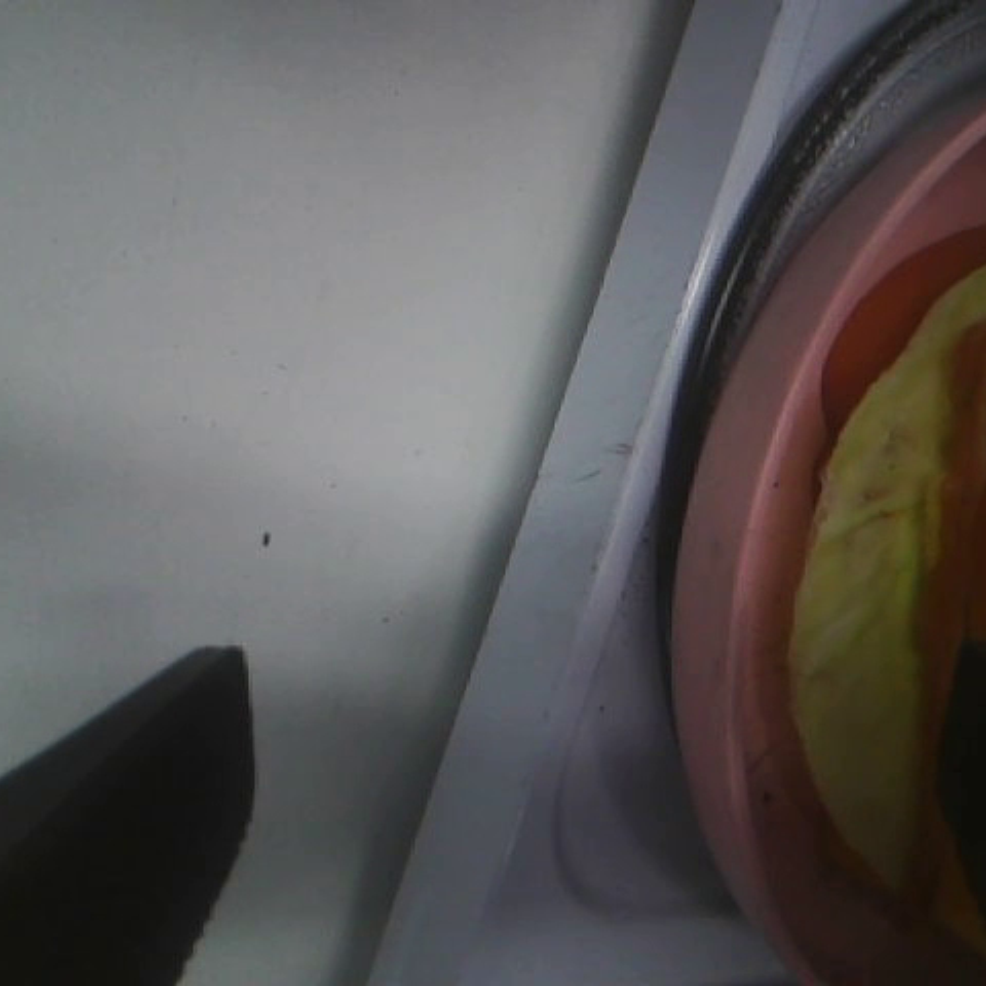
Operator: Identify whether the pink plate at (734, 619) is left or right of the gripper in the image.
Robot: The answer is right.
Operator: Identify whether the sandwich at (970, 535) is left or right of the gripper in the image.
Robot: The answer is right.
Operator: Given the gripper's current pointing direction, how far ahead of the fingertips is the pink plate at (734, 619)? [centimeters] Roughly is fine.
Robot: Estimated 4cm.
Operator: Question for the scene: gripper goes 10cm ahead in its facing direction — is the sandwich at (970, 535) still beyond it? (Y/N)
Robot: N
